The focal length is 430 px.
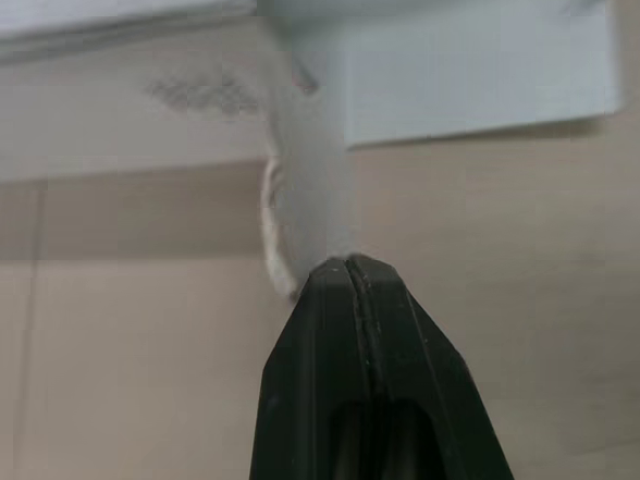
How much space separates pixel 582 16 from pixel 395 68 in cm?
6.8

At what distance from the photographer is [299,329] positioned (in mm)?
68

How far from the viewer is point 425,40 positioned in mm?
169

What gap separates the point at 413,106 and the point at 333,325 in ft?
0.41

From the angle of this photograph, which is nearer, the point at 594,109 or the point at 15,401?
the point at 594,109

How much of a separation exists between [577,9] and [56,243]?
0.797ft

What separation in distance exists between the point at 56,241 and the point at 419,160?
0.572 feet

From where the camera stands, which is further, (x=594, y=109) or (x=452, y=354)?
(x=594, y=109)

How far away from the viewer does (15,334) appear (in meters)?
0.21

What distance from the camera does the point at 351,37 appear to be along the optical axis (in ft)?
0.58

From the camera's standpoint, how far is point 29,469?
0.643 feet

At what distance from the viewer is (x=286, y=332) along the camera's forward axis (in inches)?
2.71

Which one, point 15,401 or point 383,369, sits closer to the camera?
point 383,369

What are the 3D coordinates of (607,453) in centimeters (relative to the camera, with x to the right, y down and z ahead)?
(9.1, 6.7, 13.3)

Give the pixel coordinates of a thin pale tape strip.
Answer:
[304,188]

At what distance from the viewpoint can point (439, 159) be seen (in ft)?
0.53

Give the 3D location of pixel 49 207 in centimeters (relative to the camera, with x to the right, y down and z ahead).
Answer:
(-13.3, -1.6, 21.2)

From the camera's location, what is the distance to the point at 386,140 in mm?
167
